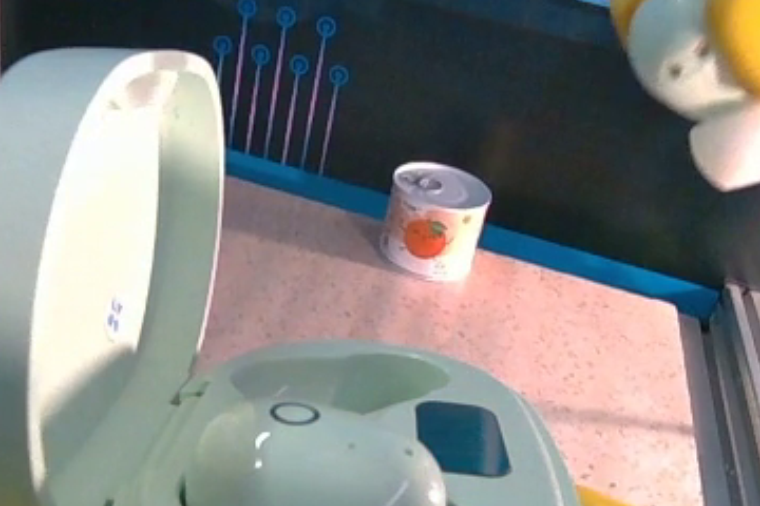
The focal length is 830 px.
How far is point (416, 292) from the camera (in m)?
0.602
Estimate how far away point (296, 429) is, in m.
0.066
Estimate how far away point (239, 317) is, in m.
0.540
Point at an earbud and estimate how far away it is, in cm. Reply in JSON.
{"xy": [324, 481], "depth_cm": 6.1}
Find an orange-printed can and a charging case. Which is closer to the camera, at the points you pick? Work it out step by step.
Orange-printed can: pixel (435, 211), depth ≈ 58.9 cm
Charging case: pixel (66, 186), depth ≈ 5.1 cm
Compare the depths: 5.1 < 58.9
Closer: charging case
